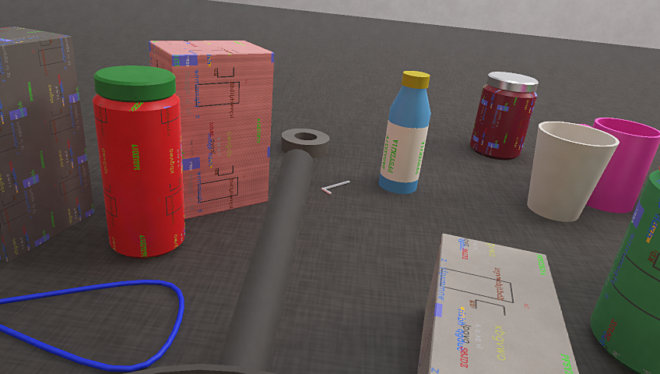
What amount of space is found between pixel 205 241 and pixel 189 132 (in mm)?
101

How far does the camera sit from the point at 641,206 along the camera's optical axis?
326mm

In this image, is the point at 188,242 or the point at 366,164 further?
the point at 366,164

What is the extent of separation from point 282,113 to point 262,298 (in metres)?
0.627

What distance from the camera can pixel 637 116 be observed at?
1.042 meters

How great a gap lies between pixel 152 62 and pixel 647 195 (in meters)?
0.418

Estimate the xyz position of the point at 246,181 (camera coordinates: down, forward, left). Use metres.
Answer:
(-0.005, 0.494, 0.086)

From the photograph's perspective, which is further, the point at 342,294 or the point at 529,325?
the point at 342,294

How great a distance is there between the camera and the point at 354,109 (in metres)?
0.881

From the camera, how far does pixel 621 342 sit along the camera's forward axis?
0.338 metres

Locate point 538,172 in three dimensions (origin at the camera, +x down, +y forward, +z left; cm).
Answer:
(-1.6, 54.1, -23.6)

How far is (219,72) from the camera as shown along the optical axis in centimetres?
43.0

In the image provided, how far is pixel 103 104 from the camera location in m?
0.348

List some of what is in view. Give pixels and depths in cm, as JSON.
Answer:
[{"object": "jar", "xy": [503, 115], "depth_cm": 67.8}, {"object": "box", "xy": [221, 120], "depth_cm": 45.0}, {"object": "bottle", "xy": [406, 135], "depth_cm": 54.0}]

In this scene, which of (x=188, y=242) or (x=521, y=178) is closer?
(x=188, y=242)

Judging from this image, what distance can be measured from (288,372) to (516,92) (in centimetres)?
52.1

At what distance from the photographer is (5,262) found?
38.4 centimetres

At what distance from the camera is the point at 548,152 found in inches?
20.55
